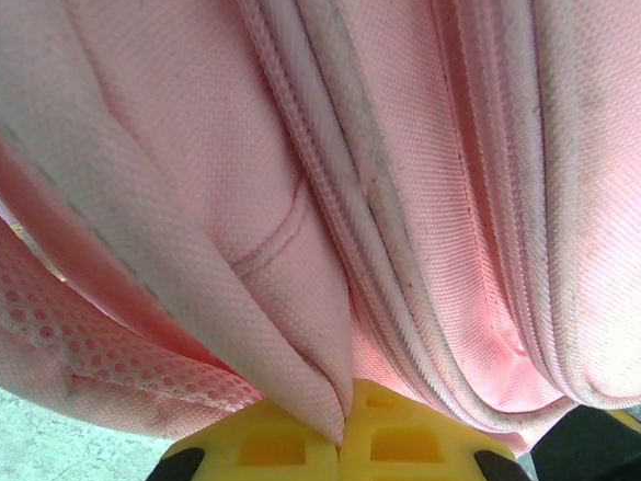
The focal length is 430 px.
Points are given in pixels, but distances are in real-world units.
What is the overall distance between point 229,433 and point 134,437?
0.148 metres

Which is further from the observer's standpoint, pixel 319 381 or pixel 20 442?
pixel 20 442

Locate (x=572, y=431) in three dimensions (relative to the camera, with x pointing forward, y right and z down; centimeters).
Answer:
(21.6, 13.0, 9.9)

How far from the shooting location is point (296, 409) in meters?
0.066

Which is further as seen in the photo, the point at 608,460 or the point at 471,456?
the point at 608,460

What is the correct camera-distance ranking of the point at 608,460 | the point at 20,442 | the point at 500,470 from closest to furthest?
the point at 500,470
the point at 20,442
the point at 608,460

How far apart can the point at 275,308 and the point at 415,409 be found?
3.2 cm

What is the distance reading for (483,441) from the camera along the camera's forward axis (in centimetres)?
6.5

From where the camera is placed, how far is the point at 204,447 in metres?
0.064

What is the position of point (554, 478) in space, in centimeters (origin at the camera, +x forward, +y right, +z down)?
(21.4, 12.0, 12.2)

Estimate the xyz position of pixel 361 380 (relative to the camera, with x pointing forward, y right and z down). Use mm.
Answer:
(87, 8, 29)

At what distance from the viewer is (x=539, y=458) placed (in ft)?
0.723

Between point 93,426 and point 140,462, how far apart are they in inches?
1.30

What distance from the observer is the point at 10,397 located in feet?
0.507

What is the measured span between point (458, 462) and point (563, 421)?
20.3 centimetres

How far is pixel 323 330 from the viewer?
7.3 centimetres

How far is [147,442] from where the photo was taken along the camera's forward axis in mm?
191

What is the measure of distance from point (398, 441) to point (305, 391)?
0.019m

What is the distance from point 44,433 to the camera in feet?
0.546

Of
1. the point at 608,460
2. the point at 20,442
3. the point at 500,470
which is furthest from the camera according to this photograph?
the point at 608,460

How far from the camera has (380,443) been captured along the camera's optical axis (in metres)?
0.071

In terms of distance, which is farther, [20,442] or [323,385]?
[20,442]

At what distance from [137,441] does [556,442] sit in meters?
0.207
